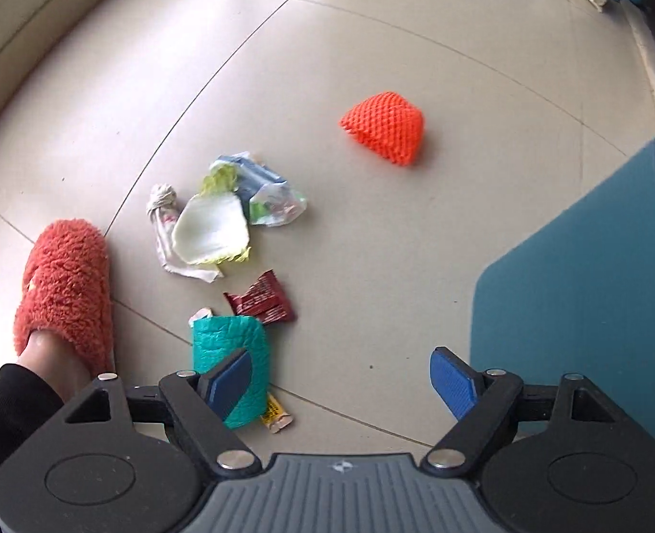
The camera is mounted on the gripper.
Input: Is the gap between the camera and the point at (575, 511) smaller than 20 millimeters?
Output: No
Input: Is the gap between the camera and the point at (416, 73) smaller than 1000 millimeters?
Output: Yes
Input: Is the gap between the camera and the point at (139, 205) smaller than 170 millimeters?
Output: No
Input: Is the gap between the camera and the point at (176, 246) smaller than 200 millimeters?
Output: No
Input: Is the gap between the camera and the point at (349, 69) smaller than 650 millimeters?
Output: Yes
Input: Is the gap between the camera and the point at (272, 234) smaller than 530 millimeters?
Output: Yes
